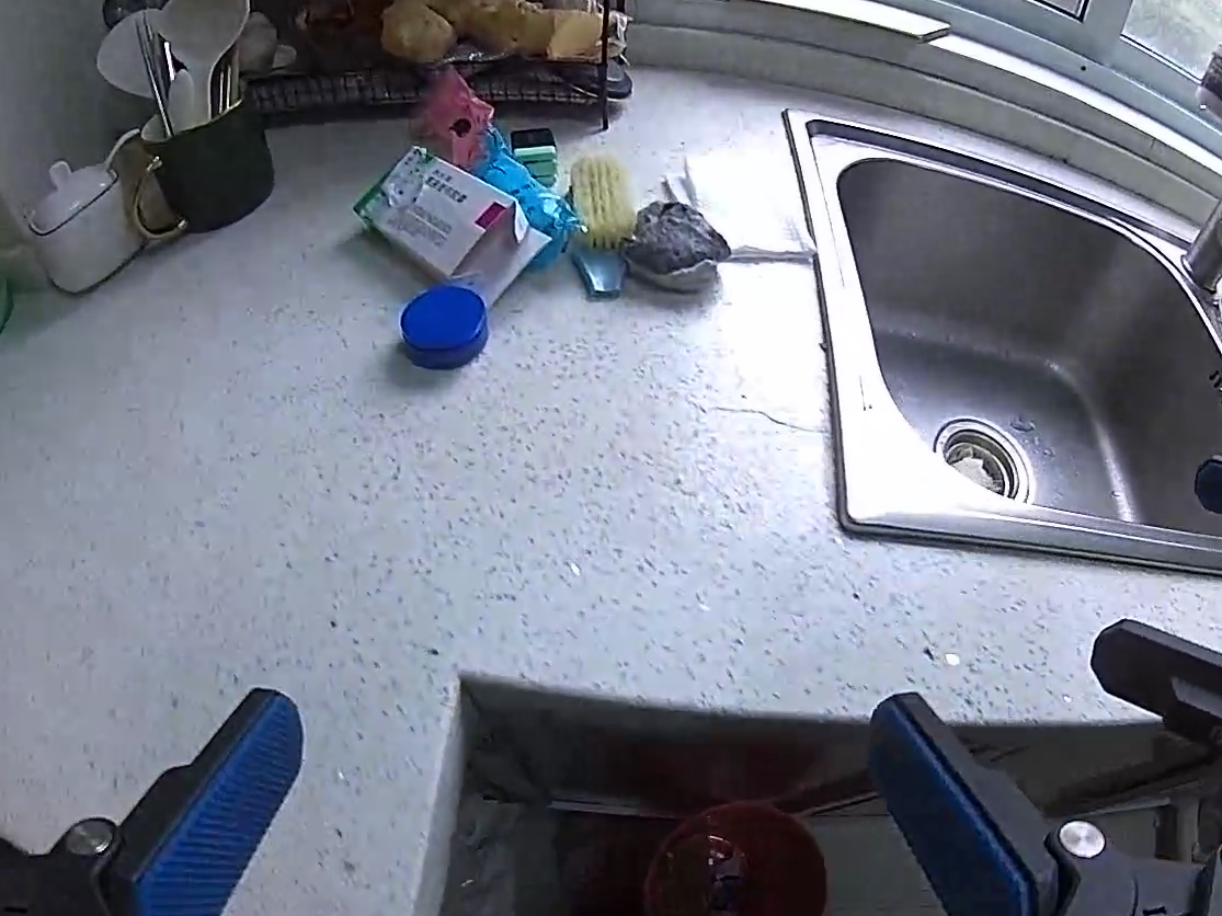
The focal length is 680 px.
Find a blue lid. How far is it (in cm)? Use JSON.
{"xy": [444, 325], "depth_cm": 33.0}
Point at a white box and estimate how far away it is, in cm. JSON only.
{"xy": [444, 210], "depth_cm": 35.4}
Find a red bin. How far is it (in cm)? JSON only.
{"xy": [735, 893], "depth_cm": 76.0}
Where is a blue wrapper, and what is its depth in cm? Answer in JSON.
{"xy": [529, 201], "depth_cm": 36.1}
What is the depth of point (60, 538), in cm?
28.9
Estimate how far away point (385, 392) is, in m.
0.336
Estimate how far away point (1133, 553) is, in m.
0.279
